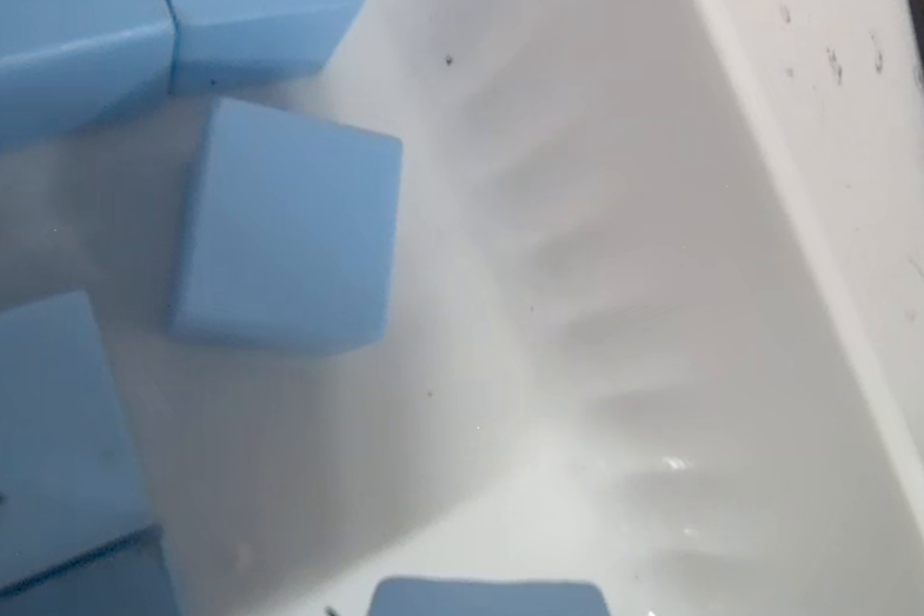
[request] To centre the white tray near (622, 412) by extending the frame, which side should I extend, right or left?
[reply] right
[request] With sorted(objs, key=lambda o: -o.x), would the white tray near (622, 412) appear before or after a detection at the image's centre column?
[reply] before
